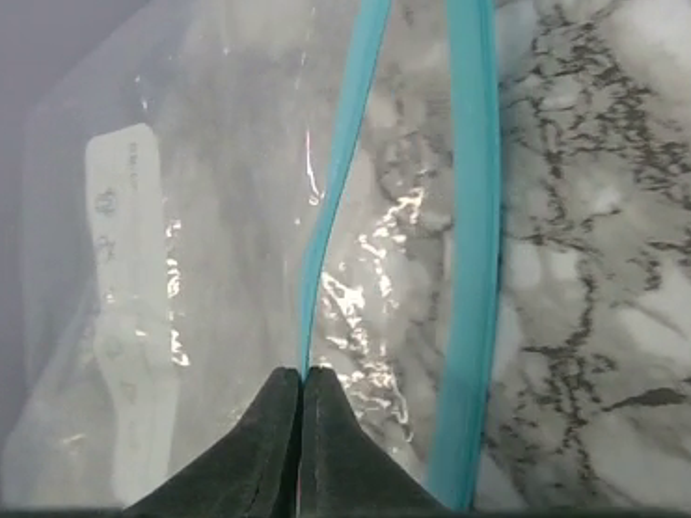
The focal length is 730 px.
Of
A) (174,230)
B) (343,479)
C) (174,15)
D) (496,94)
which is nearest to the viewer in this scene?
(343,479)

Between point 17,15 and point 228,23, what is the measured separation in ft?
0.492

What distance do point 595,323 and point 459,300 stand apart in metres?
0.037

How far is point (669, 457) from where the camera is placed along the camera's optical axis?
0.390 feet

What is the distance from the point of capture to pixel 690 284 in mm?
123

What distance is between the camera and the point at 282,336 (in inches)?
9.24

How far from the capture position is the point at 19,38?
411mm

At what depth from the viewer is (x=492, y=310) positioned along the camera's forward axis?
0.159m

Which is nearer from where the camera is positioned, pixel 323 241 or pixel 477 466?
pixel 477 466

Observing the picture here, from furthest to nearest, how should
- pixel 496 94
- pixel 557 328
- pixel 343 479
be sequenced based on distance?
pixel 496 94 → pixel 557 328 → pixel 343 479

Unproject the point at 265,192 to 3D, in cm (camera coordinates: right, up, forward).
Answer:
(-2.9, 2.4, 26.8)

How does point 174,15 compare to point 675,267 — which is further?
point 174,15

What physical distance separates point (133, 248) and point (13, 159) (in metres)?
0.127

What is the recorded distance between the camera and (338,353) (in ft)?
0.679

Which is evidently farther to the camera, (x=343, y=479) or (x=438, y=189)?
(x=438, y=189)

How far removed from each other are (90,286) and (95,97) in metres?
0.115

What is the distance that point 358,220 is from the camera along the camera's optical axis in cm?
21.2

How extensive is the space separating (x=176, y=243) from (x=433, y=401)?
0.634ft

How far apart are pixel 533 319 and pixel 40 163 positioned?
376 millimetres

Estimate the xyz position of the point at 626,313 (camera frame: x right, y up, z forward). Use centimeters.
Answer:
(5.1, -1.0, 13.1)

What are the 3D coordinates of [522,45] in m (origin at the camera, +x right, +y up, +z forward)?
(0.041, 0.049, 0.170)

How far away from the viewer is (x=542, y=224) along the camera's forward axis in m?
0.153

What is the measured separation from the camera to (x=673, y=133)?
0.132 meters
